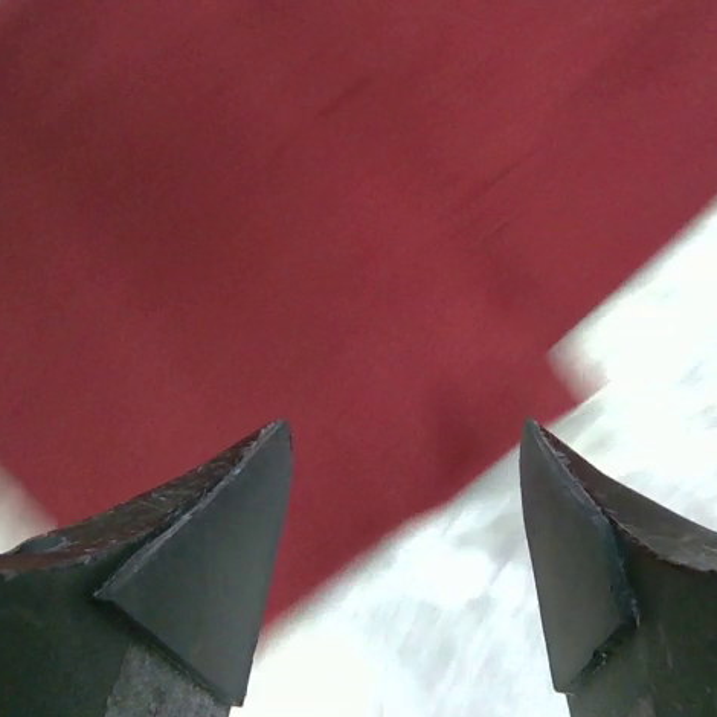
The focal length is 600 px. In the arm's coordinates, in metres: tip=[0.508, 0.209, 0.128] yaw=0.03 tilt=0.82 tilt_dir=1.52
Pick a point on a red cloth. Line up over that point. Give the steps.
Red cloth: pixel (217, 217)
Where the gripper would land: (391, 393)
Error right in the picture ≈ -0.070 m
Error up in the picture ≈ 0.070 m
Picture right, in the arm's axes = (cos(yaw), sin(yaw)) = (cos(0.03), sin(0.03)) = (1.000, 0.030)
Picture up, in the arm's axes = (-sin(yaw), cos(yaw)) = (-0.030, 1.000)
Move = error right × picture right + error up × picture up = -0.070 × (1.000, 0.030) + 0.070 × (-0.030, 1.000) = (-0.072, 0.068) m
Target = tip + move = (0.508, 0.209) + (-0.072, 0.068) = (0.436, 0.277) m
Length of the move = √((-0.072)² + 0.068²) = 0.099 m
Lined up to begin with (within 0.02 m)? 0.099 ≥ 0.02, so no
